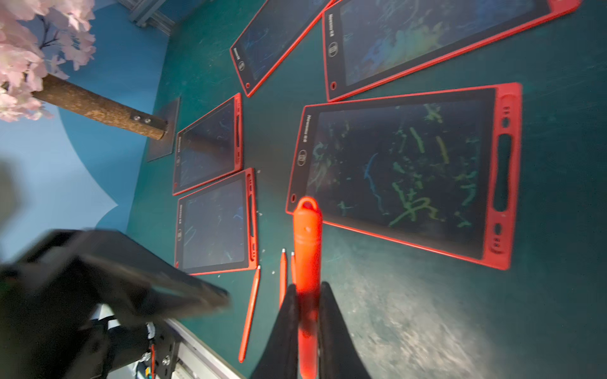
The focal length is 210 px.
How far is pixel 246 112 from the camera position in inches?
15.13

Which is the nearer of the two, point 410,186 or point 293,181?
point 410,186

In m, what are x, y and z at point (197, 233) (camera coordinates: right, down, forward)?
(-0.198, 0.097, 0.397)

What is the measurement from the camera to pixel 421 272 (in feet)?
0.641

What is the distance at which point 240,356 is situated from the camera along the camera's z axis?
0.288m

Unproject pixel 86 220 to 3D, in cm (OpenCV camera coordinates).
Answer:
(-57.1, 10.6, 55.8)

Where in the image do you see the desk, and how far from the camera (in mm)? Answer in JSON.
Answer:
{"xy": [426, 312], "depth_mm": 188}

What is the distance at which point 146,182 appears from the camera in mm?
569

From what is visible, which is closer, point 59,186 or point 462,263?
point 462,263

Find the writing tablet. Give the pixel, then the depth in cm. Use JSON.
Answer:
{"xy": [404, 174], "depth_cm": 21.7}

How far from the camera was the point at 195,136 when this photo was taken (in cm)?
46.6

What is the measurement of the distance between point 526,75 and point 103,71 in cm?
84.8

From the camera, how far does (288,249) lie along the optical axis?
281 millimetres

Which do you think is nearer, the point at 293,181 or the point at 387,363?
the point at 387,363

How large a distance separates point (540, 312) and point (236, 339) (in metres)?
0.328

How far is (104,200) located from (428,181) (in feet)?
2.521

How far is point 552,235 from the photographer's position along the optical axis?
0.155m

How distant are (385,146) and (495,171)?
94mm

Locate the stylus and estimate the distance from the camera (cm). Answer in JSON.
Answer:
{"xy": [307, 236], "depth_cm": 8.2}

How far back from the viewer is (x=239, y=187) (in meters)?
0.354
